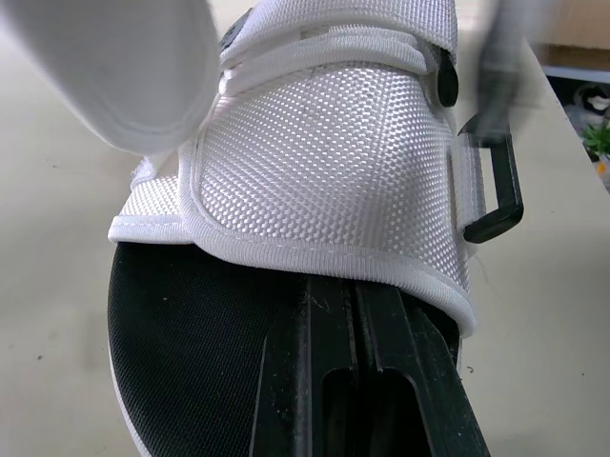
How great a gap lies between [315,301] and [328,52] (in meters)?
0.062

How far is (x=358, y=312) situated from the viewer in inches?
2.61

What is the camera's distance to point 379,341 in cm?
6.1

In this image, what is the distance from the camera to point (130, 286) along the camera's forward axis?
0.344ft

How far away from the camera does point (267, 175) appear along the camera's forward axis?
8.4cm

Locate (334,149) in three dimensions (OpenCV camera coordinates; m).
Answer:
(0.006, -0.017, 0.083)

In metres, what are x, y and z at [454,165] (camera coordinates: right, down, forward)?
(0.039, -0.017, 0.100)

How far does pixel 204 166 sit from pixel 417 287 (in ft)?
0.186

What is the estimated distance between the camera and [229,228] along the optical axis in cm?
8.1

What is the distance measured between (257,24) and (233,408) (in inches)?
3.71

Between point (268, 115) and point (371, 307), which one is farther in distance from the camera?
point (268, 115)

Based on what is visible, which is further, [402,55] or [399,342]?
[402,55]

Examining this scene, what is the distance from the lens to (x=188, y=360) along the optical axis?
88 mm

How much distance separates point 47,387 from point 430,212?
0.464 feet

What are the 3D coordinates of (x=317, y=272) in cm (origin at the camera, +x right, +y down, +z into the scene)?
(0.2, 0.8, 7.1)

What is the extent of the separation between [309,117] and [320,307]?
0.152 ft

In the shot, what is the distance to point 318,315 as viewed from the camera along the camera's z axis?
64mm

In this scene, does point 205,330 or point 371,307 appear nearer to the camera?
point 371,307

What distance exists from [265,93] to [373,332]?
0.065 metres

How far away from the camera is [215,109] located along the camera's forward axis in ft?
0.327

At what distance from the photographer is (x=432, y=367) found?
61 millimetres
